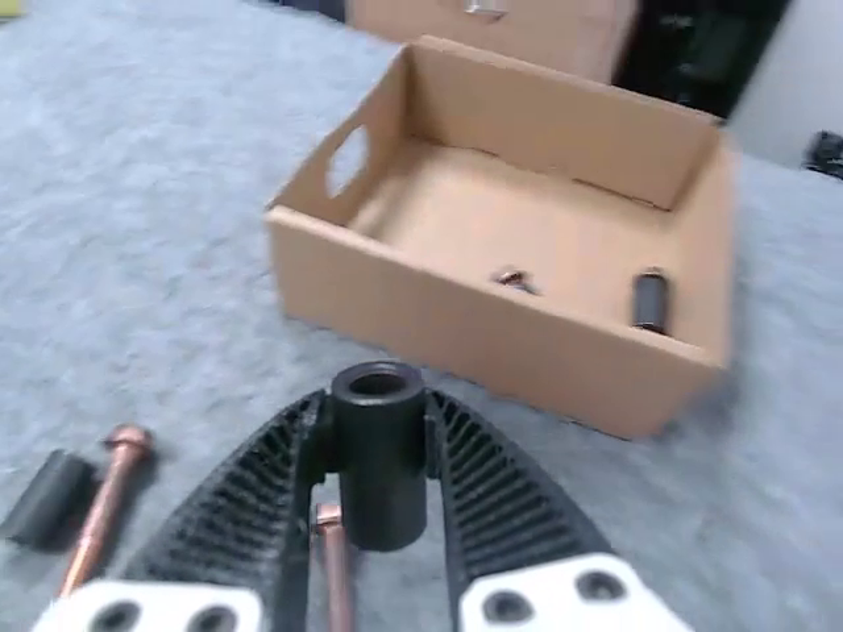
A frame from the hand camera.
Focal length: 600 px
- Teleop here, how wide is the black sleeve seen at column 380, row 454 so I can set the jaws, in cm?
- 2.0 cm
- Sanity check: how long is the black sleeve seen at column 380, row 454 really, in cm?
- 4.2 cm
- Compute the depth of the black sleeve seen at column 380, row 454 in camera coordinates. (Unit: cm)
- 12.3 cm
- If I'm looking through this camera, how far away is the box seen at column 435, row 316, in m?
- 0.253 m
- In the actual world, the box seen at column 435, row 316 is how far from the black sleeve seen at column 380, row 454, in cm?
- 13.3 cm
